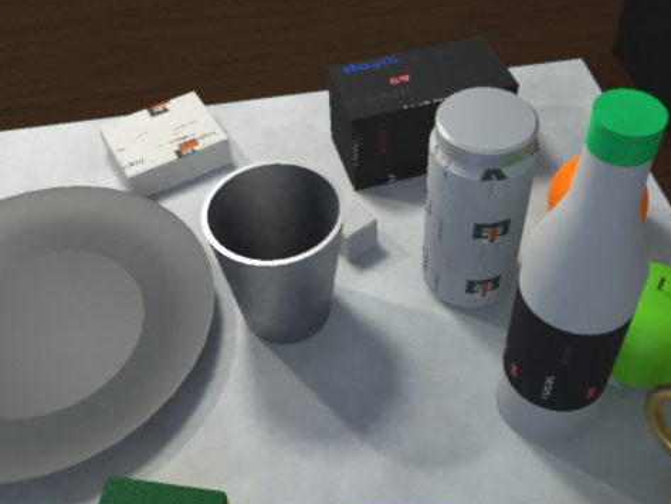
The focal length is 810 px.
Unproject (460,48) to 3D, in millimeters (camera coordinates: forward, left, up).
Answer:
(621, -97, 158)

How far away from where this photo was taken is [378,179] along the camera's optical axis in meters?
0.625

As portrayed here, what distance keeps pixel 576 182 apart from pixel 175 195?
1.186 ft

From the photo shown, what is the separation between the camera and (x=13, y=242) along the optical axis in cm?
59.5

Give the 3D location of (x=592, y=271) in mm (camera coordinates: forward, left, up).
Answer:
(371, -118, -9)

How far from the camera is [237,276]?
0.477 meters

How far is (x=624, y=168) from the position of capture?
1.092 feet

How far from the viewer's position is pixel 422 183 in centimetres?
63.1

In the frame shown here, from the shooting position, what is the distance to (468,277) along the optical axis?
0.521 m

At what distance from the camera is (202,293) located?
0.546 m

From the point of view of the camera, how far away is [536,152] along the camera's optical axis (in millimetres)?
466

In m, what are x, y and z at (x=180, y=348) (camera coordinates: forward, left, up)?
(0.520, 0.099, -0.061)

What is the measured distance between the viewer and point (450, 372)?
1.706 ft

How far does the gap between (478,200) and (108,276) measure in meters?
0.272

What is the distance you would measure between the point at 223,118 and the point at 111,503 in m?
0.354
